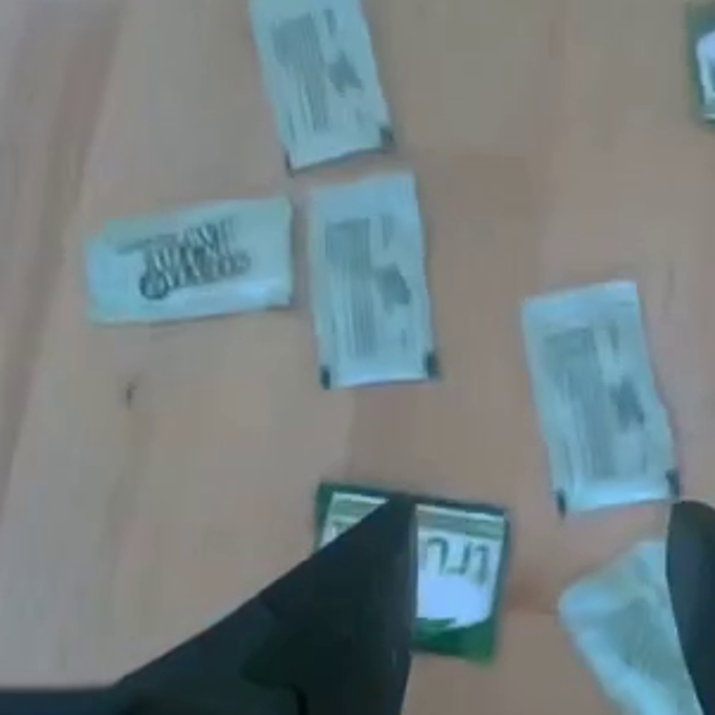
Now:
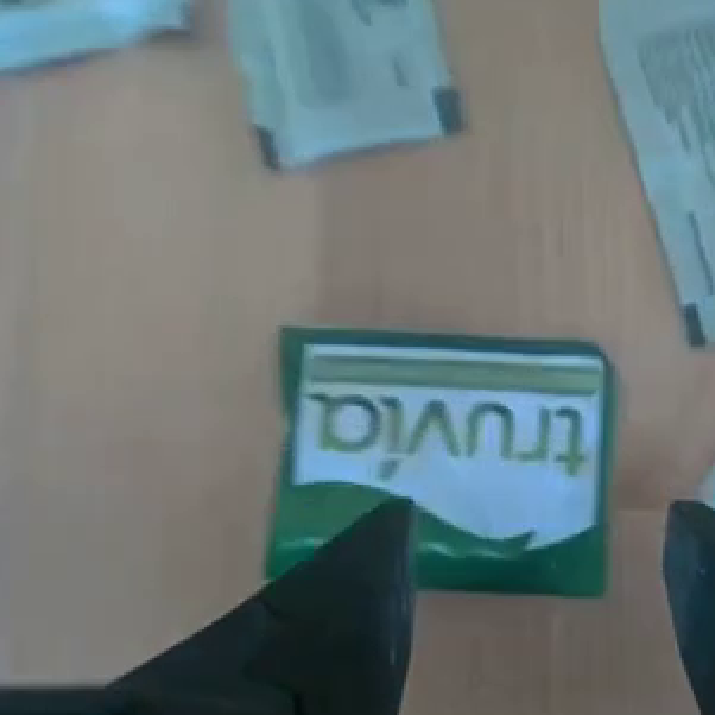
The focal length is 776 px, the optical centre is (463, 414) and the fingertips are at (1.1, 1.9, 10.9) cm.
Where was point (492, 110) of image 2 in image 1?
[456, 367]
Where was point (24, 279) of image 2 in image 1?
[178, 438]
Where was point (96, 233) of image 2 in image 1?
[221, 417]
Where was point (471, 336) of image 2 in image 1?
[430, 497]
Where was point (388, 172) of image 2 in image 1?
[393, 397]
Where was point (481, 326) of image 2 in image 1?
[436, 492]
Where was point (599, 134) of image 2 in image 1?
[516, 386]
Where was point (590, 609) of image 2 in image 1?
[483, 672]
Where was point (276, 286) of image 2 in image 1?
[320, 457]
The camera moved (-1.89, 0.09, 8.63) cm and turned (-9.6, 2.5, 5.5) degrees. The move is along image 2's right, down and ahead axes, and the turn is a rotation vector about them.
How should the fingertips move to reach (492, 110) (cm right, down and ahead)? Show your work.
Match in image 1: (456, 367)
Lens distortion: small
Corrected for the turn = (456, 367) rotated by (9.6, -2.5, -5.5) degrees = (411, 236)
Shift in y = 236 - 110 = 126 px
Pixels from centre = 236 - 414 = -178 px
Depth = (focal length × move down - pixels from centre × move ahead) / shift = (776 × 0.09 - (-178) × 8.63) / 126 = (69.84 - (-1536.14)) / 126 = 1605.98 / 126 = 12.7 cm
Right of the camera = (x - centre x) × depth / focal length = (492 - 463) × 12.7 / 776 = 0.5 cm
Down from the camera = (y - centre y) × depth / focal length = (110 - 414) × 12.7 / 776 = -5.0 cm
From the fingertips = (right, down, depth) - fingertips = (0.5, -5.0, 12.7) - (1.1, 1.9, 10.9) = (-0.6, -6.9, 1.8) cm
Between the fingers? no
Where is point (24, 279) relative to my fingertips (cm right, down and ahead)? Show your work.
Match in image 1: (178, 438)
Lens distortion: small
Corrected for the turn = (178, 438) rotated by (9.6, -2.5, -5.5) degrees = (134, 336)
Shift in x = 134 - 24 = 110 px
Pixels from centre = 134 - 463 = -329 px
Depth = (focal length × move right - pixels from centre × move ahead) / shift = (776 × (-1.89) - (-329) × 8.63) / 110 = (-1466.64 - (-2839.27)) / 110 = 1372.63 / 110 = 12.5 cm
Right of the camera = (x - centre x) × depth / focal length = (24 - 463) × 12.5 / 776 = -7.1 cm
Down from the camera = (y - centre y) × depth / focal length = (279 - 414) × 12.5 / 776 = -2.2 cm
From the fingertips = (right, down, depth) - fingertips = (-7.1, -2.2, 12.5) - (1.1, 1.9, 10.9) = (-8.2, -4.1, 1.6) cm
Between the fingers? no
